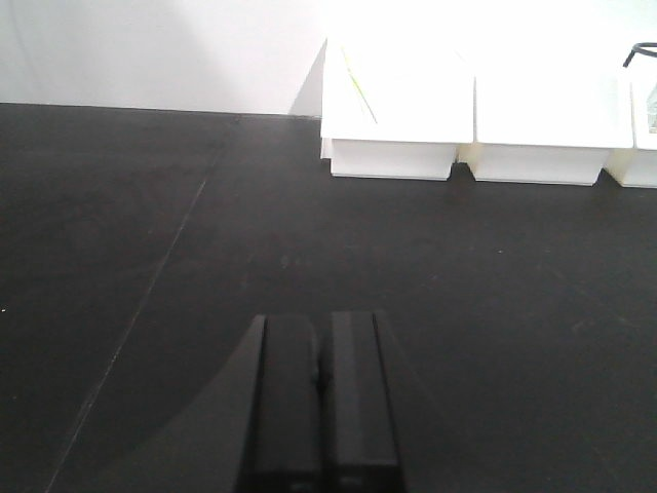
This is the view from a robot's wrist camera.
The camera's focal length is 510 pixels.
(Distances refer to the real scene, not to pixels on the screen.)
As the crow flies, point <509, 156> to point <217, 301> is 35 centimetres.
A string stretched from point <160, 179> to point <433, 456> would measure 52 centimetres.
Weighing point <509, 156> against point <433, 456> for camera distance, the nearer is point <433, 456>.
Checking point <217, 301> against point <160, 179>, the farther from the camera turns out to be point <160, 179>.
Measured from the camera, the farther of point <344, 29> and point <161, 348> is point <344, 29>.
